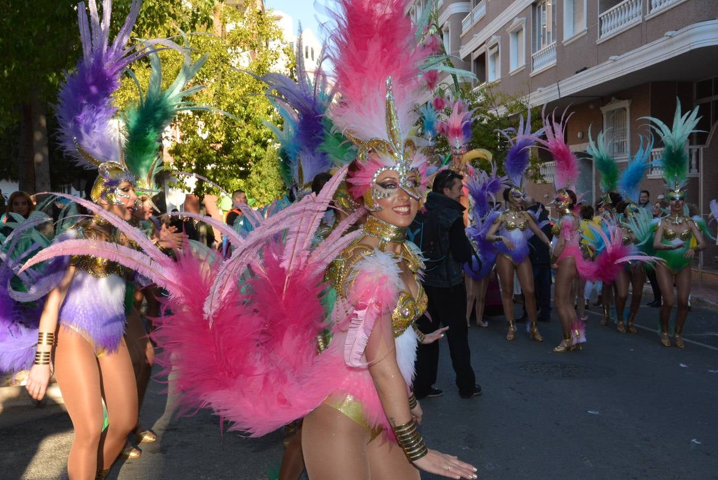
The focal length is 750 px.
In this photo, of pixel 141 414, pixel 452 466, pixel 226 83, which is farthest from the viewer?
pixel 226 83

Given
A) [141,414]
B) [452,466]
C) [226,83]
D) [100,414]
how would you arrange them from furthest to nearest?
[226,83] > [141,414] > [100,414] > [452,466]

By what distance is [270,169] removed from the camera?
19.7 m

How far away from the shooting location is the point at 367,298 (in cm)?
280

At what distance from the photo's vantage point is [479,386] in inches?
281

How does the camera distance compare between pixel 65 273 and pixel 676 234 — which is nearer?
pixel 65 273

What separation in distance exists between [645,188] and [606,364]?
12920mm

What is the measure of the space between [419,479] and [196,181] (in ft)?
54.9

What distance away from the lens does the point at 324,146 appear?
16.2ft

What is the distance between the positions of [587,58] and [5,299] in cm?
2038

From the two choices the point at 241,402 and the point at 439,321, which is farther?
the point at 439,321

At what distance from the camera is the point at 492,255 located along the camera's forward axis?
10624 millimetres

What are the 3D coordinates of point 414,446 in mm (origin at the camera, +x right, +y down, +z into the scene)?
(205, 762, 2771)

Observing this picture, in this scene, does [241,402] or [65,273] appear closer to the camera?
[241,402]

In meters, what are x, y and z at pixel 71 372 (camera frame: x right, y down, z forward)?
(-1.48, 0.68, 3.88)

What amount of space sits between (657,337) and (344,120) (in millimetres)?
8154

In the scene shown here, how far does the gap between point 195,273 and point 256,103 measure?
16.0 metres

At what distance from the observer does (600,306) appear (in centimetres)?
1347

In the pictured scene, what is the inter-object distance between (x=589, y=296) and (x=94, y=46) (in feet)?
34.4

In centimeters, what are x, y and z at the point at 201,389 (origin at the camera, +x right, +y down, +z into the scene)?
(-61, 58, 290)

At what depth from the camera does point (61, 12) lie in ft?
36.0

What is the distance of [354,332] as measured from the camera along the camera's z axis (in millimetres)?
2806

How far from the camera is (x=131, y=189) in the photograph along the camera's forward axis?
4.43 metres
